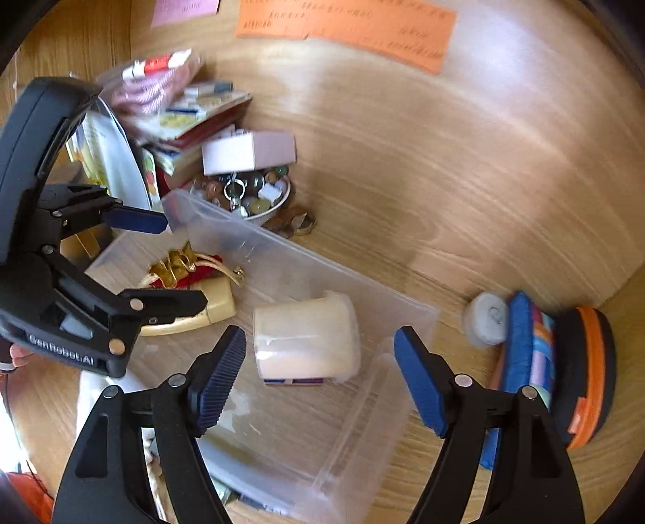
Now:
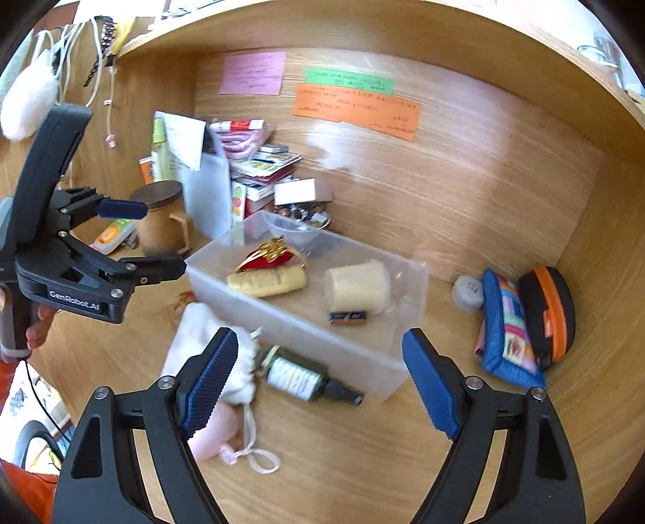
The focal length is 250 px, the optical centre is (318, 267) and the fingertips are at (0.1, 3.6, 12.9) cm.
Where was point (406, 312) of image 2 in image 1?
[388, 362]
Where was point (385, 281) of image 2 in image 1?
[352, 338]
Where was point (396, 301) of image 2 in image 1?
[371, 350]
